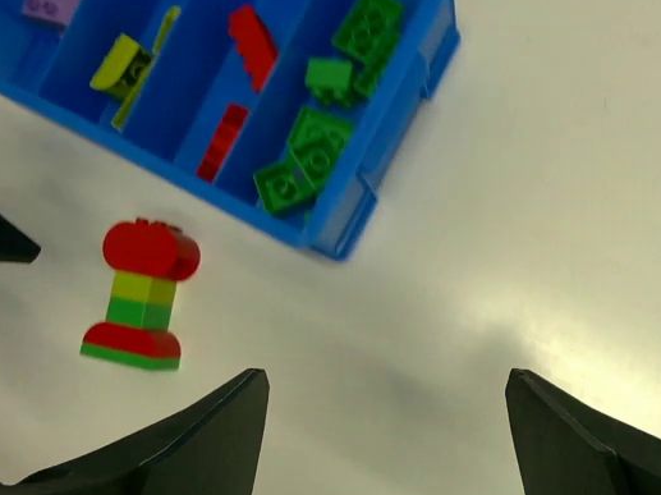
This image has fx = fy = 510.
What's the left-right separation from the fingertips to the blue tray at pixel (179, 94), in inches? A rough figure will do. 6 inches to the left
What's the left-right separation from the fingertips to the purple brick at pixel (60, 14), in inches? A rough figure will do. 10 inches to the left
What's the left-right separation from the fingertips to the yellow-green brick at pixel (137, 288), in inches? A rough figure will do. 7 inches to the left
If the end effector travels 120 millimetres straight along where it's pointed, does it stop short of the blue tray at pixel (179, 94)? yes
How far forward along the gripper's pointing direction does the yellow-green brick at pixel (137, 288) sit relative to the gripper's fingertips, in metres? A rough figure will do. approx. 0.17 metres
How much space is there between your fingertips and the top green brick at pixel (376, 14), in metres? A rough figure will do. approx. 0.31 metres
